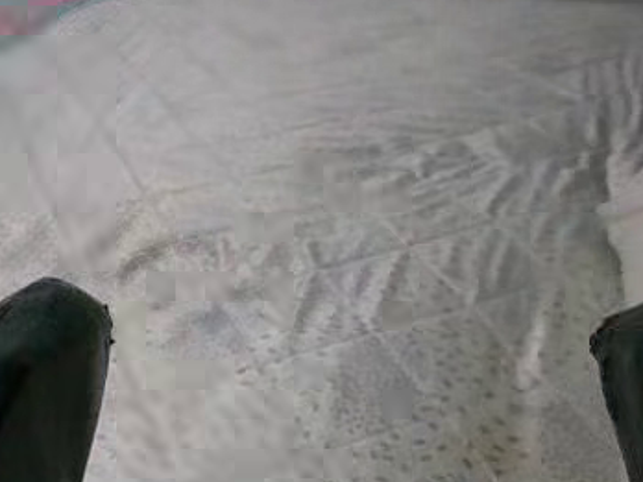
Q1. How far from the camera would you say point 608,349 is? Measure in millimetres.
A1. About 102 mm

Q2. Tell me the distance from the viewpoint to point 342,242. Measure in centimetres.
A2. About 71.2 cm

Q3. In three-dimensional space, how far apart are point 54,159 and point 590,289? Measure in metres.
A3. About 0.590 m

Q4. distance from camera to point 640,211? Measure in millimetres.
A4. About 614 mm

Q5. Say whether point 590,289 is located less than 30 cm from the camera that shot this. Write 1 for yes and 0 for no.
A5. 0

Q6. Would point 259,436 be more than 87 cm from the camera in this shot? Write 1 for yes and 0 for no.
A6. 0

